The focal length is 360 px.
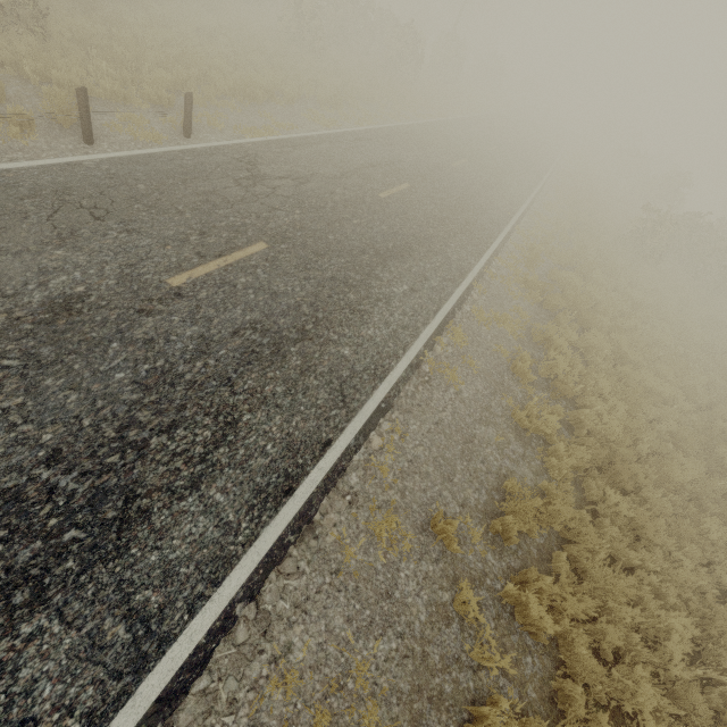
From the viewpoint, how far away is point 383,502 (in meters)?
5.06

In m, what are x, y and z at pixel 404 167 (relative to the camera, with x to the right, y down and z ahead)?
(1.55, -7.30, 13.55)

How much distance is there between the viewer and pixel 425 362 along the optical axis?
7281mm

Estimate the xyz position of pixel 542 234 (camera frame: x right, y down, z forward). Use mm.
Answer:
(7817, -5633, 15883)

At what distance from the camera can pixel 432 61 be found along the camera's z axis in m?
31.9

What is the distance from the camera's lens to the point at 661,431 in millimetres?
9133

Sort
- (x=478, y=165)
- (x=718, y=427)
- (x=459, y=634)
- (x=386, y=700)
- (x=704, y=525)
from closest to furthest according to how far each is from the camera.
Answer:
(x=386, y=700)
(x=459, y=634)
(x=704, y=525)
(x=718, y=427)
(x=478, y=165)

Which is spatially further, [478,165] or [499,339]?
[478,165]

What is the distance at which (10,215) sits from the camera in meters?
5.40

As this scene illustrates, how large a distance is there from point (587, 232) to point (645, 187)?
18.7m

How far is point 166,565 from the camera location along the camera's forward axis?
3.55m

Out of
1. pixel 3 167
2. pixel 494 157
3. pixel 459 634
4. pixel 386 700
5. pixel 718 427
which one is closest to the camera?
pixel 386 700

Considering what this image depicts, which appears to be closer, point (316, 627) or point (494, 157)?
point (316, 627)

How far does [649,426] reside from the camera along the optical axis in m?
9.01

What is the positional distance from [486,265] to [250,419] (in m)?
9.19

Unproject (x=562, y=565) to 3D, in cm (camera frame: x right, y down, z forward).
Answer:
(299, 302, 545)

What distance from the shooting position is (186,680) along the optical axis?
10.5 feet

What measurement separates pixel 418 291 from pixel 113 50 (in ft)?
36.4

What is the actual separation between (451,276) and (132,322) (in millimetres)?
7461

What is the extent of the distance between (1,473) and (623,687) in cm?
746

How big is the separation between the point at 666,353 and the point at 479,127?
67.7 ft

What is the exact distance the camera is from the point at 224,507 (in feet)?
13.4

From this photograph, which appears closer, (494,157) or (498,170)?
(498,170)
